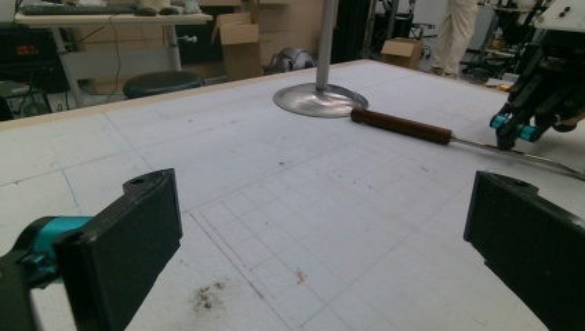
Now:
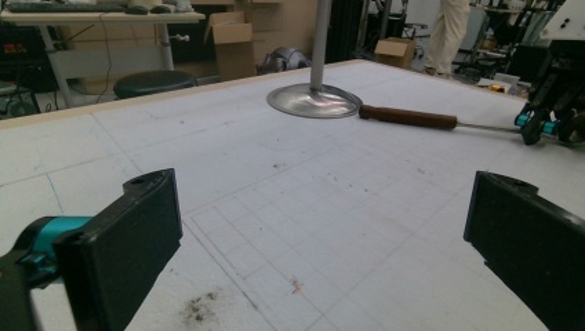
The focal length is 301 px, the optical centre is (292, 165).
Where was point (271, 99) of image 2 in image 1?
[277, 99]
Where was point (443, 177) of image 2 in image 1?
[447, 175]
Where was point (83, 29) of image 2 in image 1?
[93, 31]
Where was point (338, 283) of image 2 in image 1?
[341, 275]
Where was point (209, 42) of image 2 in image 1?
[216, 43]
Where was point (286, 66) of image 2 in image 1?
[292, 67]
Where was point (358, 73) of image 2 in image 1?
[363, 73]
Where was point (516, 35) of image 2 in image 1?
[526, 34]
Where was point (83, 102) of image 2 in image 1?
[93, 102]
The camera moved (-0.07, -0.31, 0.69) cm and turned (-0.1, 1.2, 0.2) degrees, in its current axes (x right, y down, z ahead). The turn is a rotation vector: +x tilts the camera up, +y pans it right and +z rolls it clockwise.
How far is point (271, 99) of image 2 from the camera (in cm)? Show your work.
Same point in image 1: (277, 99)
Lens distortion: small
Corrected for the turn = (277, 99) rotated by (0.1, -1.2, -0.2) degrees = (270, 98)
Disparity in x = 270 - 271 = -1 px, too small to triangulate
Depth ≈ 46.0 cm
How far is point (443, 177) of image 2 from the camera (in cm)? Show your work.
Same point in image 1: (447, 175)
Lens distortion: small
Corrected for the turn = (447, 175) rotated by (0.1, -1.2, -0.2) degrees = (439, 174)
Disparity in x = 439 - 443 = -4 px, too small to triangulate
Depth ≈ 30.1 cm
